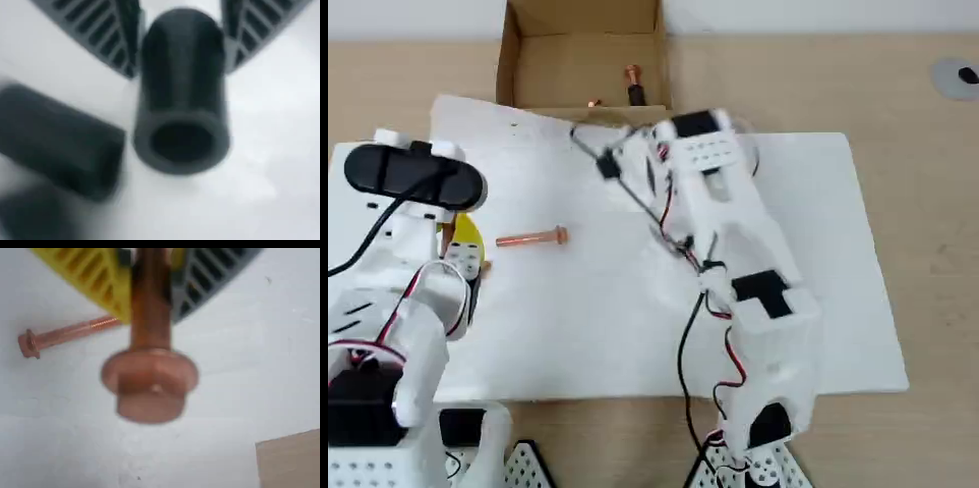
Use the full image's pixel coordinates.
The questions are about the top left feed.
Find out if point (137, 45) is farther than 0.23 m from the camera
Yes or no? no
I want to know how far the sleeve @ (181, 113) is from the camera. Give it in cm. 8.4 cm from the camera.
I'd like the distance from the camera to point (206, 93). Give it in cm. Roughly 8.8 cm.
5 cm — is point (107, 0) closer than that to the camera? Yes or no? no
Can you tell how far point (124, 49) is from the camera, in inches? About 4.1 in from the camera.
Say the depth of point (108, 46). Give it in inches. 3.9 in or so.
